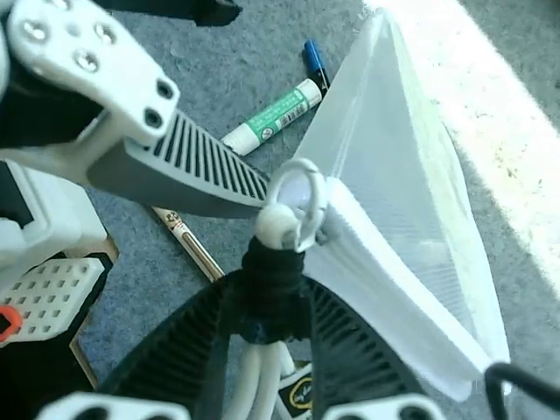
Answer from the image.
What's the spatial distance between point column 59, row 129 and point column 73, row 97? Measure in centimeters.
about 1 cm
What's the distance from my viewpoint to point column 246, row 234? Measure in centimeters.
about 28 cm
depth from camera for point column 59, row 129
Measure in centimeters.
about 9 cm
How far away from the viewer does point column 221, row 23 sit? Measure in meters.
about 0.17 m
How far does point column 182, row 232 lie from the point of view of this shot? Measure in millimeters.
about 279 mm
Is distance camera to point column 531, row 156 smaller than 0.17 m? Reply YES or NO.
NO
